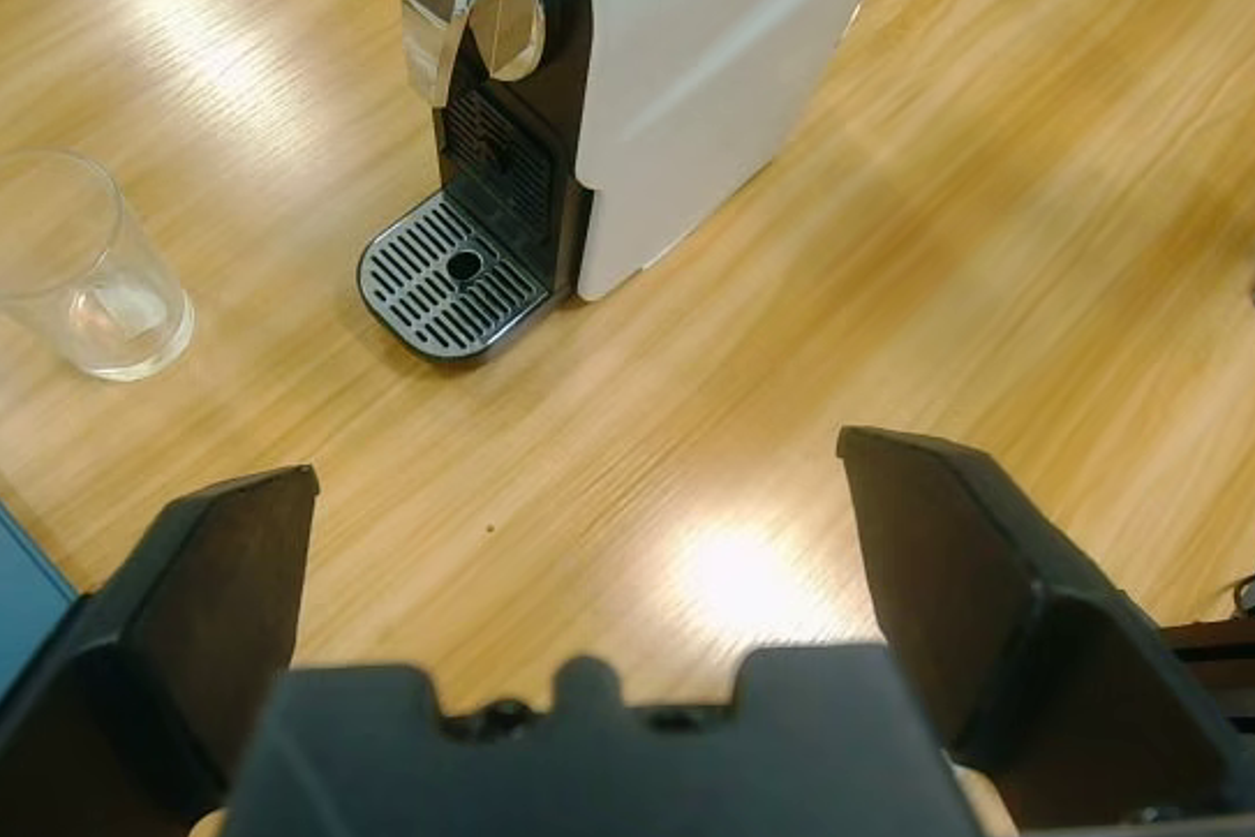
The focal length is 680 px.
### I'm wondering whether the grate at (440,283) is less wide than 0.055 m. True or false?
false

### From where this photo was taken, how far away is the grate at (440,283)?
Somewhere near 0.357 m.

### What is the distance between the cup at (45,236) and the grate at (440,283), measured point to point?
Looks like 0.184 m.

